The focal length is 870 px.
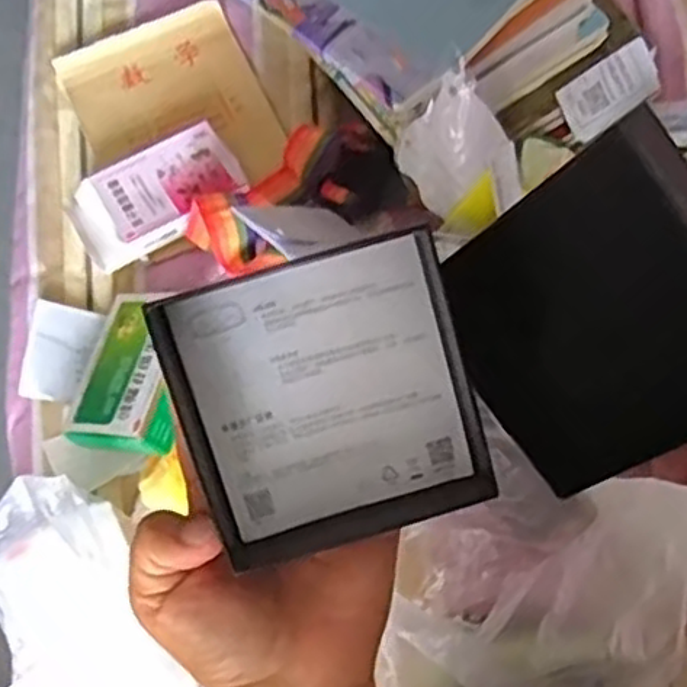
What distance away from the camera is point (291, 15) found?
31.26 inches

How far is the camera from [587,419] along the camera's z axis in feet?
1.013

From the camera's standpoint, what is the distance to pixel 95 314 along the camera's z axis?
0.879 metres

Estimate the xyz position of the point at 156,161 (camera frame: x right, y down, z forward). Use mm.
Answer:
(-187, -178, 915)

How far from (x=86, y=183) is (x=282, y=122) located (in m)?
0.215

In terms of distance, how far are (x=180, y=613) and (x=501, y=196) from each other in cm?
58.8

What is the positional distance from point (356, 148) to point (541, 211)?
631 millimetres

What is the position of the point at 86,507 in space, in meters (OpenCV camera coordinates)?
(-0.198, 0.128, 0.669)

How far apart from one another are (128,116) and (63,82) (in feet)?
0.255

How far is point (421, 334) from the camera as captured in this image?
313mm

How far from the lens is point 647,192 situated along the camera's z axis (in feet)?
0.885

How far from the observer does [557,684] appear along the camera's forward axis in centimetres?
62.5

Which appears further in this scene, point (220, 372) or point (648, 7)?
point (648, 7)

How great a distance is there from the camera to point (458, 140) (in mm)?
778

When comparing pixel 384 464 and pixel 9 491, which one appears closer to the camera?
pixel 384 464

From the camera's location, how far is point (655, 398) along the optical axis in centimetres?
29.2

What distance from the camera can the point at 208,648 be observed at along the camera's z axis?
0.303 m

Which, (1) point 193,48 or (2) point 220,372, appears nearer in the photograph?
(2) point 220,372

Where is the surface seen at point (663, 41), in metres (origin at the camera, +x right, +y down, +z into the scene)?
(0.340, -0.316, 0.956)

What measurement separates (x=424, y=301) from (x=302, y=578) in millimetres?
111

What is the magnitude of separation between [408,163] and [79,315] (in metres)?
0.354

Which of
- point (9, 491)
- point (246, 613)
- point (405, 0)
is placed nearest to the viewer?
point (246, 613)

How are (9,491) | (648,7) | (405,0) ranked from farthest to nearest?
(648,7) → (405,0) → (9,491)
